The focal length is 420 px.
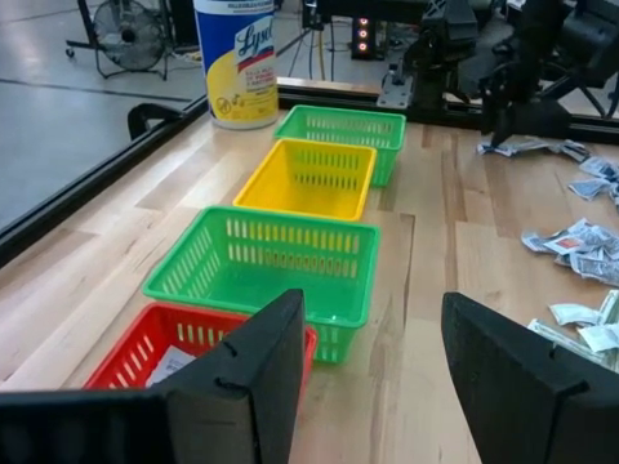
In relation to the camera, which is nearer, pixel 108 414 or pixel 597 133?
pixel 108 414

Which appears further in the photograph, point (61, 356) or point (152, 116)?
point (152, 116)

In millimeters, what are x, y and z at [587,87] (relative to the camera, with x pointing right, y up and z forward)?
(315, 165, 449)

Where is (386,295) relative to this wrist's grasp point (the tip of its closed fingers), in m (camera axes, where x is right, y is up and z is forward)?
(0.049, -0.035, 0.251)

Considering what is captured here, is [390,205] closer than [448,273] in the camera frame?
No

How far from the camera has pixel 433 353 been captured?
0.31 m

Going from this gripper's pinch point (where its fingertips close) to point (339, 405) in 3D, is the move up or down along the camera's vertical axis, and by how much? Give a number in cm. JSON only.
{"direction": "down", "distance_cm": 9.5}

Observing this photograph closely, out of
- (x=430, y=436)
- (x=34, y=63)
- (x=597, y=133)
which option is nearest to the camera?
(x=430, y=436)

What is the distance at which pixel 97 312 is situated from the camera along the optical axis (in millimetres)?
349

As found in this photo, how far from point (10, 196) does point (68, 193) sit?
2122 millimetres

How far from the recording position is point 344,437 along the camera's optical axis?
0.845 feet

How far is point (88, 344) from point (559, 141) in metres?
0.67

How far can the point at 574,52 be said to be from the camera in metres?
0.44

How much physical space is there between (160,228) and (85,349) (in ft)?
0.51

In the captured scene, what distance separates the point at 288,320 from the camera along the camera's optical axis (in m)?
0.09

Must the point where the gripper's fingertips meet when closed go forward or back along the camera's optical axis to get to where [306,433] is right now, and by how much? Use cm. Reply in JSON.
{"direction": "forward", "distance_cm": 15.3}

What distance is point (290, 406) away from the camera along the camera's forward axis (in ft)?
0.28

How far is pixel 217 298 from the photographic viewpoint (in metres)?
0.36

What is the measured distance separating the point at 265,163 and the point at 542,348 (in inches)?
15.23

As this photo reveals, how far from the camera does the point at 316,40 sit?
4.142 feet

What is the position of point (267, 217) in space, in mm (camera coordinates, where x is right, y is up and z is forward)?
(-35, 13, 358)

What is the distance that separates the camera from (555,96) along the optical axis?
61.7 cm

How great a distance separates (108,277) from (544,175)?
0.53 m

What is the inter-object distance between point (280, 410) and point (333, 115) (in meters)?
0.54

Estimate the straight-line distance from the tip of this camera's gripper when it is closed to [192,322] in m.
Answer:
0.19

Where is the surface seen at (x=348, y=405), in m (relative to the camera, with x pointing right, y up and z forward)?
(0.027, -0.116, 0.276)

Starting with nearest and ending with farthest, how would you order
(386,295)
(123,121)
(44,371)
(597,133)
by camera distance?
(44,371) < (386,295) < (597,133) < (123,121)
